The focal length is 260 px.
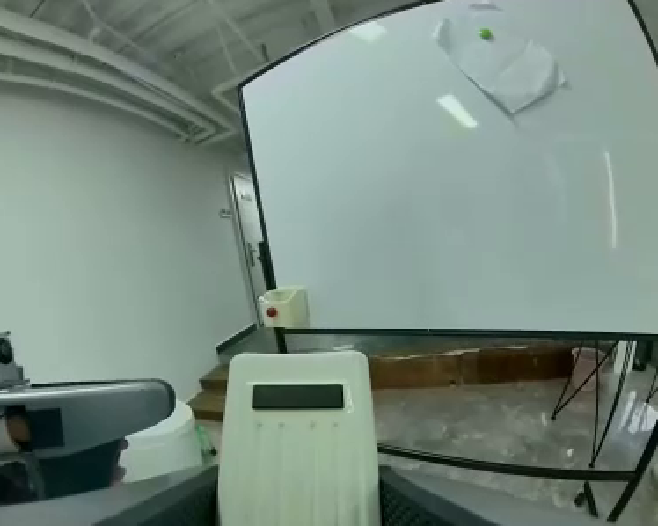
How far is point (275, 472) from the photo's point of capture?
0.204ft

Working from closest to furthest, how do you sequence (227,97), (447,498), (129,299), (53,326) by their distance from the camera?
(447,498)
(53,326)
(129,299)
(227,97)

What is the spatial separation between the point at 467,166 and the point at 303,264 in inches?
20.77

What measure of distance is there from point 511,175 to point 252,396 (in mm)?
720

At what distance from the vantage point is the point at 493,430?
4.130ft

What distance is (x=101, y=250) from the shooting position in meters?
1.579

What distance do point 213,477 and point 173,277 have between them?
2532mm

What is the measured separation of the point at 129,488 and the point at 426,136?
77.9cm

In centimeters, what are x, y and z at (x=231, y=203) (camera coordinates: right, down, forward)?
(-115.7, -75.8, 316.5)

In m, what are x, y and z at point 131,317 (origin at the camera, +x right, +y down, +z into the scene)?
(-1.526, 0.349, 1.707)

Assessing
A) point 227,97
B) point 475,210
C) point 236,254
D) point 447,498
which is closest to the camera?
point 447,498

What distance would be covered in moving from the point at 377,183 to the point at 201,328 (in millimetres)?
2332

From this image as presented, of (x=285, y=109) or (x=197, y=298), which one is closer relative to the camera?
(x=285, y=109)

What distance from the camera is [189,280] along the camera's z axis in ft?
7.758

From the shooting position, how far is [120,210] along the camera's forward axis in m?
1.779

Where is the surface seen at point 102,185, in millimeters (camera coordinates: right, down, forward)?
(-1661, -690, 1655)

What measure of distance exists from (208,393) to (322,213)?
220.5 cm

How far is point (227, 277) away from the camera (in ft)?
9.640

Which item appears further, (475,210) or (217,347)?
(217,347)

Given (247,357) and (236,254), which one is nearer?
(247,357)

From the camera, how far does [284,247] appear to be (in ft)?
2.879

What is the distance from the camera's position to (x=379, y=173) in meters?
0.720

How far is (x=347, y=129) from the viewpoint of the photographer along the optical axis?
2.445ft
